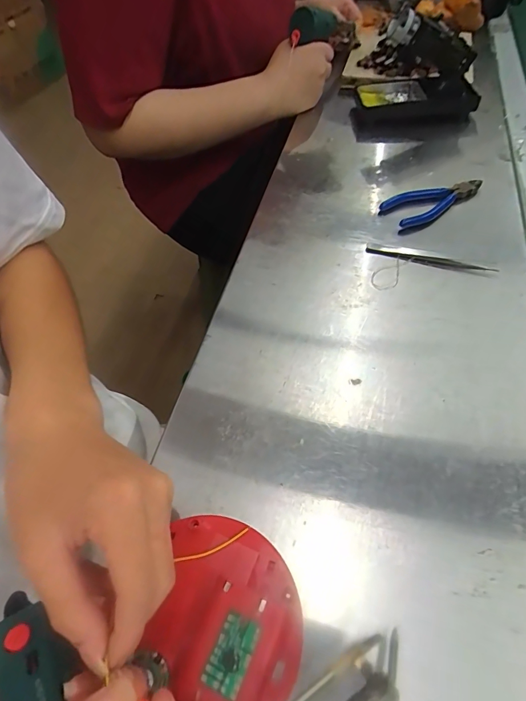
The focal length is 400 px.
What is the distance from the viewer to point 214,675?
0.703ft

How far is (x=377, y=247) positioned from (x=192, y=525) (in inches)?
12.90

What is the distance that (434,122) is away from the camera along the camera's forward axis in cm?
55.9

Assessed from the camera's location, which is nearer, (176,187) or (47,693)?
(47,693)

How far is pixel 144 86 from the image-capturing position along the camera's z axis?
55.0 centimetres

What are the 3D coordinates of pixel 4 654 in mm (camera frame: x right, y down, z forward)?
(-131, 154, 201)

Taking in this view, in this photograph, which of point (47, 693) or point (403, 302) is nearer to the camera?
point (47, 693)

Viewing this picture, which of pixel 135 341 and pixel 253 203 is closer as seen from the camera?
pixel 253 203

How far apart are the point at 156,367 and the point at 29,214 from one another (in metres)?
1.113

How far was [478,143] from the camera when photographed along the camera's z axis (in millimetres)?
567

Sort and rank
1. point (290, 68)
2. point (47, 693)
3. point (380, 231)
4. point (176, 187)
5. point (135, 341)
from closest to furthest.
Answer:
1. point (47, 693)
2. point (380, 231)
3. point (290, 68)
4. point (176, 187)
5. point (135, 341)

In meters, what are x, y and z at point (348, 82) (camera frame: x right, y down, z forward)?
(0.137, -0.428, 0.632)

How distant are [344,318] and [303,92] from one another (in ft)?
1.349

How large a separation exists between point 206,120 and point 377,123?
261 millimetres

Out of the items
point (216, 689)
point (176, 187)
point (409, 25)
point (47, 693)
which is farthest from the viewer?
point (176, 187)

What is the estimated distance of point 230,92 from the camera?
60.0 cm

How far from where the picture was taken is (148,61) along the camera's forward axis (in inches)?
20.92

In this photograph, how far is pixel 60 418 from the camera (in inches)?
9.12

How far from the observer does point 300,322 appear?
37.9cm

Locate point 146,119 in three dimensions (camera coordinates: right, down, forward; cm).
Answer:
(-17.5, -34.8, 59.6)

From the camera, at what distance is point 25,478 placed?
20.8cm

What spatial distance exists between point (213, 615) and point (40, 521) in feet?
0.375

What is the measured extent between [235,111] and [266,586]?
645 millimetres
